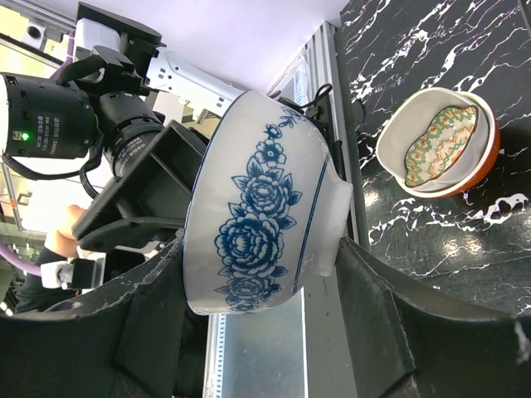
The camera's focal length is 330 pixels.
The physical width of the patterned bowl located at <268, 211> comes out to 65mm.
The depth of the patterned bowl located at <268, 211> is 122mm.
